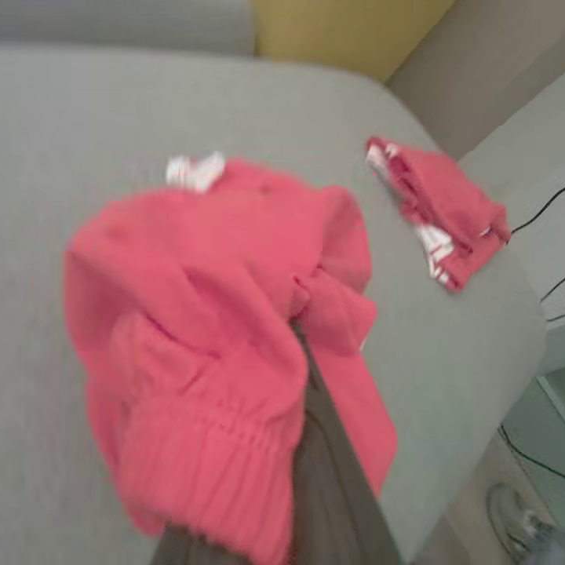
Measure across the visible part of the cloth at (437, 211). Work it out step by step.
Real size ≈ 21.1 cm
Endpoints: (367, 144), (488, 260)
Apparent size = √((488 − 367)² + (260 − 144)²) = 168 px
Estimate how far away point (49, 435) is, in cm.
19.0
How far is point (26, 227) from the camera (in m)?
0.231
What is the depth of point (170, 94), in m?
0.362
